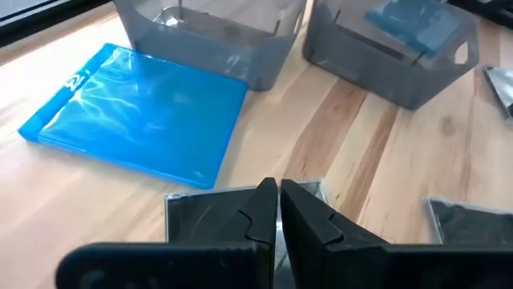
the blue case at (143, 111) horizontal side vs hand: Left
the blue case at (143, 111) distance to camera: 254 mm
